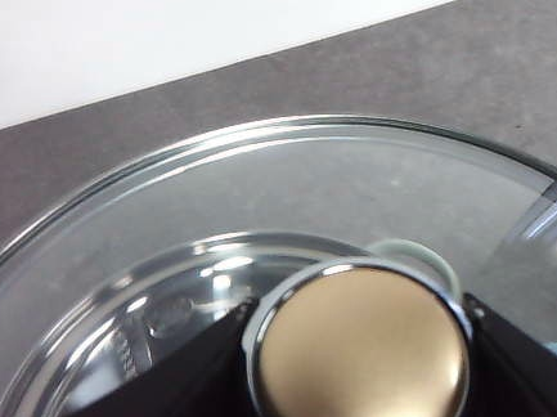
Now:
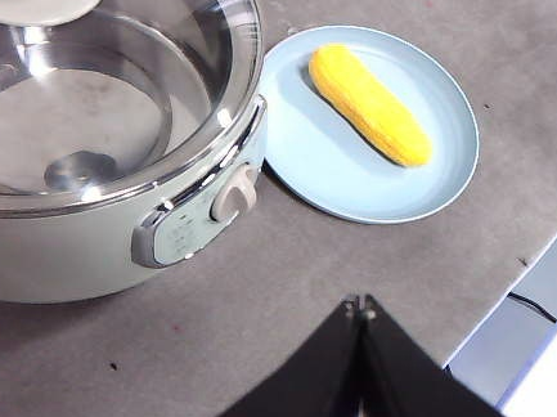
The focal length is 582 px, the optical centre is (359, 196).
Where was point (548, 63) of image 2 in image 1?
out of view
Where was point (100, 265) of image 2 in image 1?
out of view
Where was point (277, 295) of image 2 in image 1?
out of view
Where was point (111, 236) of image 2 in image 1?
out of view
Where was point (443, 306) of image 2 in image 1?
out of view
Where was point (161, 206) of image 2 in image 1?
out of view
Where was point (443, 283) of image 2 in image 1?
out of view
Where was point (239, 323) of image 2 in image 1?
out of view
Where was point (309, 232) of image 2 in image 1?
out of view
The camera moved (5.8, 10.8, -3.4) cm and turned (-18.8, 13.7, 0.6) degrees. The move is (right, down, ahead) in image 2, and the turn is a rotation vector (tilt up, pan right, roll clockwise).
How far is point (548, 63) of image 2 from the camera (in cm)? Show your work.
In image 1: out of view, so can't triangulate
Estimated depth ~ 61.2 cm
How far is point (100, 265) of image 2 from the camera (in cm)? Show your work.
In image 1: out of view, so can't triangulate
Estimated depth ~ 32.1 cm
